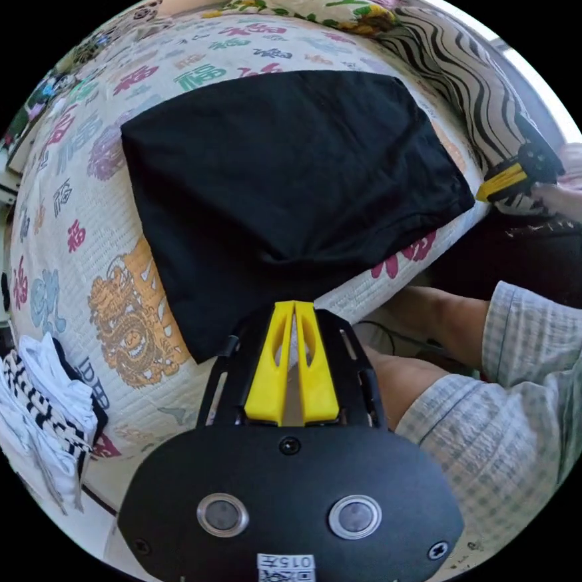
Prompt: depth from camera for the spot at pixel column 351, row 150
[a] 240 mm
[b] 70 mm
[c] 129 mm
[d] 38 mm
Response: [a] 240 mm

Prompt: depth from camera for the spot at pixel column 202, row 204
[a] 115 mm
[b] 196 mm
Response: [b] 196 mm

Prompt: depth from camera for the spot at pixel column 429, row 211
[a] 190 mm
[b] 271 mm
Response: [b] 271 mm

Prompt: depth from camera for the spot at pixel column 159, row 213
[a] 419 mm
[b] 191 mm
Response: [b] 191 mm

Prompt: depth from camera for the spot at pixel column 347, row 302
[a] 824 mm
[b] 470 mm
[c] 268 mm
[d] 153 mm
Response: [c] 268 mm

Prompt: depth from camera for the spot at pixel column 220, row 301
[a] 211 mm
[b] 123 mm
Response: [a] 211 mm

